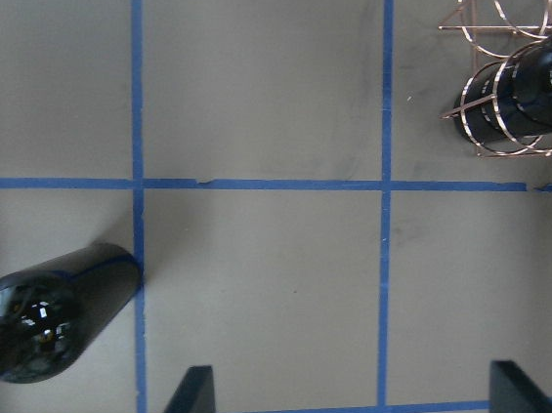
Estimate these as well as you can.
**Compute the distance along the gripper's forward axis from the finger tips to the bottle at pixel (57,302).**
The bottle at pixel (57,302): 12.3 centimetres.

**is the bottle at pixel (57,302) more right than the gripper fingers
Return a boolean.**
false

